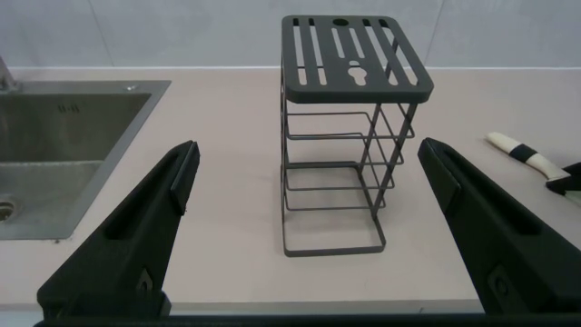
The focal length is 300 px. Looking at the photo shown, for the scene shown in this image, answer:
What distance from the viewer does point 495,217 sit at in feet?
0.277

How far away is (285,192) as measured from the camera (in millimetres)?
370

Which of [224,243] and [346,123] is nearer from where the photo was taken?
[224,243]

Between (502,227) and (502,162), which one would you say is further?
(502,162)

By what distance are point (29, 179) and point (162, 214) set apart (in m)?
0.725

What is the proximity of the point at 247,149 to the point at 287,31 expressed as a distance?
236 mm

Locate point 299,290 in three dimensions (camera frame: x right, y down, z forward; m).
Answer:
(0.008, 0.119, 0.293)

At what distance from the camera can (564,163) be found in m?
0.459

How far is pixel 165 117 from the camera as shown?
529 mm

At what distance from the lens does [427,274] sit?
0.308 m

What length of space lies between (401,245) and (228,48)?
0.558 metres

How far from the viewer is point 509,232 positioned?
8.0 centimetres

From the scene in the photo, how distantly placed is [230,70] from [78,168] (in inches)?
15.39

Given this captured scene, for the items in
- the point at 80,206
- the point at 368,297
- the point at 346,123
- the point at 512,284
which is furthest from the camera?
the point at 346,123

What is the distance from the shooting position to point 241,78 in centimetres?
65.6

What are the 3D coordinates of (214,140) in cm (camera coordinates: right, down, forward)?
(-12.3, -4.5, 48.2)

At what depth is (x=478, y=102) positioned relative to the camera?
605 millimetres

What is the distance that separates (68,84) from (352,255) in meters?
0.660

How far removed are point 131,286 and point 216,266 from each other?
0.828ft

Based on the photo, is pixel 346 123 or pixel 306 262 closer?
pixel 306 262

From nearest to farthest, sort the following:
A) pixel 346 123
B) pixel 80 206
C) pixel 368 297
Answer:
pixel 368 297 → pixel 80 206 → pixel 346 123

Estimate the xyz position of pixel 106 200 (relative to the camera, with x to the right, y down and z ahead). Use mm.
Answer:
(-234, 40, 377)

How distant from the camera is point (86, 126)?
61.3cm
